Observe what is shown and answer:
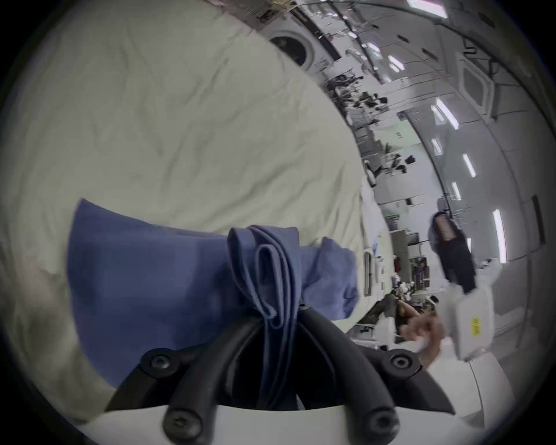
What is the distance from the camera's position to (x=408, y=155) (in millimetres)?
3336

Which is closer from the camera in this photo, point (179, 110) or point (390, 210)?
point (179, 110)

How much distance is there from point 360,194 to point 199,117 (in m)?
0.664

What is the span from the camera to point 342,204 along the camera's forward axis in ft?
1.457

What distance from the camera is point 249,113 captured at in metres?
0.230

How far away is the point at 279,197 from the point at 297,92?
0.410 metres

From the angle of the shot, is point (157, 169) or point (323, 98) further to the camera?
point (323, 98)

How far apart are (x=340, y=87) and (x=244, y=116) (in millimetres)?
7097

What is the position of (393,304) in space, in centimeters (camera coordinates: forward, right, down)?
(128.4, 117.1, 82.8)

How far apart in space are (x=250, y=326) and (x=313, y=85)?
928mm

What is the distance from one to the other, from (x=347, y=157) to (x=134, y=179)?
2.319ft

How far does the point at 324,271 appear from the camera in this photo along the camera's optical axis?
252mm

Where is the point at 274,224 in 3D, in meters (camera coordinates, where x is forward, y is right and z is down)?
(0.229, -0.005, 0.002)

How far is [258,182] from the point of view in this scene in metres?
0.221

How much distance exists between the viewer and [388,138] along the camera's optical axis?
388.2 centimetres

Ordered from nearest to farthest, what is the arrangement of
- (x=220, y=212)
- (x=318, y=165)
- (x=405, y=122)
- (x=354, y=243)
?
1. (x=220, y=212)
2. (x=318, y=165)
3. (x=354, y=243)
4. (x=405, y=122)

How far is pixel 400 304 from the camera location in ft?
4.164

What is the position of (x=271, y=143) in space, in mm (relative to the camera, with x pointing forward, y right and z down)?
(258, -11, -134)

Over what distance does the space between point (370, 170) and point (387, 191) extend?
0.835 m

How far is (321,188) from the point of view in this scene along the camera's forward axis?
362 millimetres

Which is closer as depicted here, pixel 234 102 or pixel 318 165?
pixel 234 102

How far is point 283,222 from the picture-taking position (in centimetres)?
24.4

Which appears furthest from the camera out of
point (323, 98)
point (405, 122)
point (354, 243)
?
point (405, 122)
